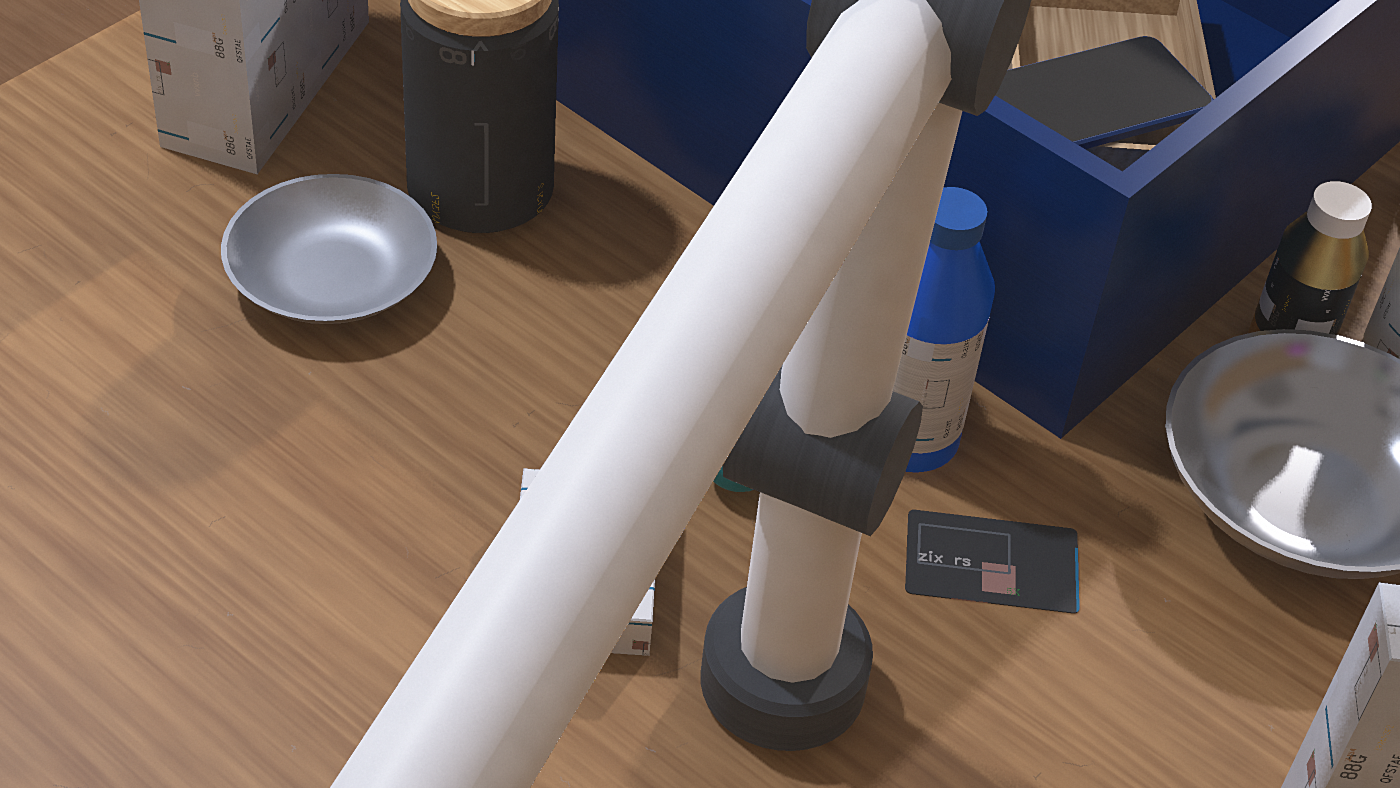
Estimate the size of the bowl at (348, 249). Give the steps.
Real size: about 11.5 cm
Edges: (221, 249), (436, 249)
Apparent size = 436 - 221 = 215 px
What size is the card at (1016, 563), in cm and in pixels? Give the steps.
Real size: about 8.6 cm
Edges: (907, 551), (1078, 571)
Apparent size = sqrt((1078 - 907)^2 + (571 - 551)^2) = 172 px
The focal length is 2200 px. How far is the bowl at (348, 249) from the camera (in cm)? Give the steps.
Depth = focal length * real size / apparent size = 2200 * 11.5 / 215 = 117.7 cm
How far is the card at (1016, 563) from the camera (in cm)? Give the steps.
Depth = focal length * real size / apparent size = 2200 * 8.6 / 172 = 110.0 cm
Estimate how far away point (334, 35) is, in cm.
130.4
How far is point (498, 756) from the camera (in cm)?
57.6
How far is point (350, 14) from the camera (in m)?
1.319
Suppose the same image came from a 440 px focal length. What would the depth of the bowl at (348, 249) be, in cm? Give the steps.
Depth = focal length * real size / apparent size = 440 * 11.5 / 215 = 23.5 cm
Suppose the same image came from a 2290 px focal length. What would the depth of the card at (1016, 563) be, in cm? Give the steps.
Depth = focal length * real size / apparent size = 2290 * 8.6 / 172 = 114.5 cm
